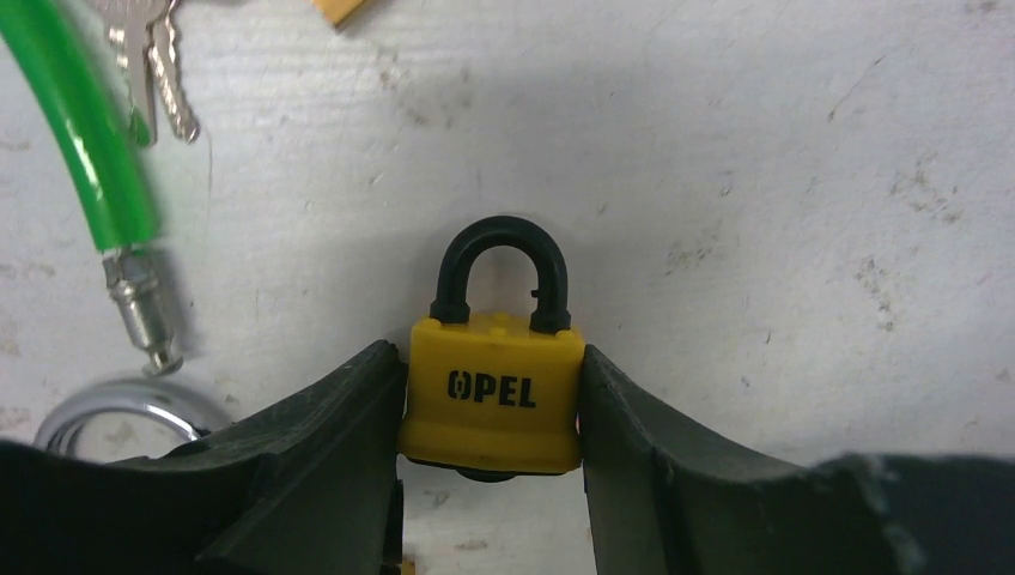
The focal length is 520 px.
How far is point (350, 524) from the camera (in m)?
0.101
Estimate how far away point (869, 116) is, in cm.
14.8
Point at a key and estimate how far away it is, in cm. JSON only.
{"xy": [163, 30], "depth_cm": 11.9}
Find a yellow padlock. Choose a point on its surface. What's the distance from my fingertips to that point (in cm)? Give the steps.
Where the fingertips would meet: pixel (486, 352), depth: about 14.9 cm
Yellow padlock: pixel (494, 364), depth: about 12.4 cm
Ahead = object depth - fingertip depth = 12.4 - 14.9 = -2.5 cm
Right of the fingertips: about 0.3 cm
Down from the fingertips: about 0.0 cm
Total distance = sqrt(ahead^2 + right^2 + down^2) = sqrt((-2.5)^2 + 0.3^2 + 0.0^2) = 2.5 cm
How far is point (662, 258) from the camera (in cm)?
15.3
